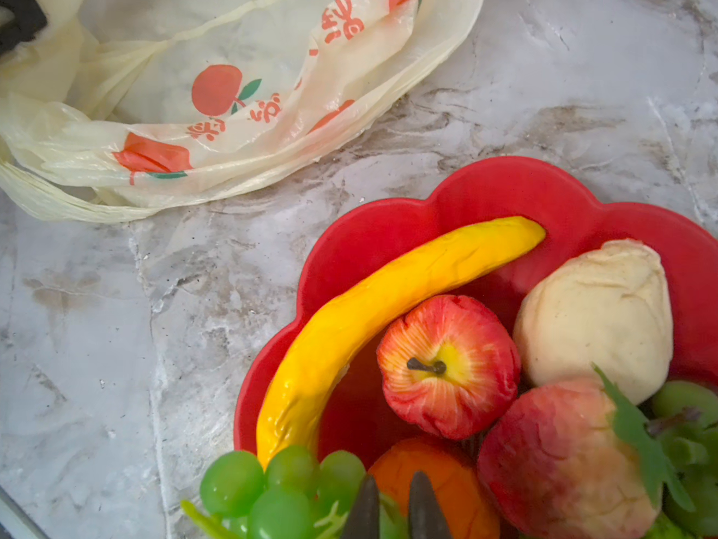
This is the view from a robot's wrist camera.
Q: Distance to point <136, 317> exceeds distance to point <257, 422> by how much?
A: 3.3 in
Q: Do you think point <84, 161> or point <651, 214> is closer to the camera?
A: point <651, 214>
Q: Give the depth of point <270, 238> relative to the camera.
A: 10.2 in
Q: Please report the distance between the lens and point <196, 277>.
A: 10.3 in
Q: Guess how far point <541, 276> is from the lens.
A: 8.1 in
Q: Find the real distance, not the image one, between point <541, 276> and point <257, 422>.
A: 6.7 in
